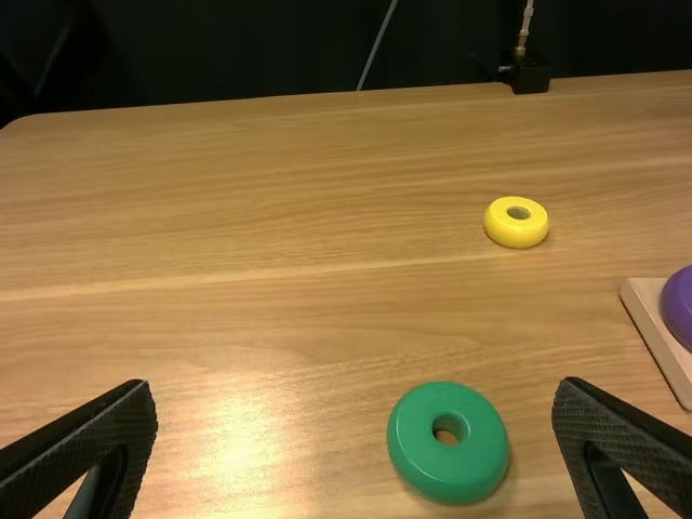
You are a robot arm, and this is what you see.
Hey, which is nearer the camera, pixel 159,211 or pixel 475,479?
I'd say pixel 475,479.

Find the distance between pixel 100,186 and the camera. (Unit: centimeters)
41.8 cm or so.

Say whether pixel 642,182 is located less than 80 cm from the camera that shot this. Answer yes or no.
Yes.

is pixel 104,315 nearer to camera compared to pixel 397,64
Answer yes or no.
Yes.

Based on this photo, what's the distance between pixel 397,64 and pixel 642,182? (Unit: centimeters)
Estimated: 38.3 cm.

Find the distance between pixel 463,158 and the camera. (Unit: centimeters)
Estimated at 42.9 cm.

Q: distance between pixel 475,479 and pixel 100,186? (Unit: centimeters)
Approximately 41.9 cm.

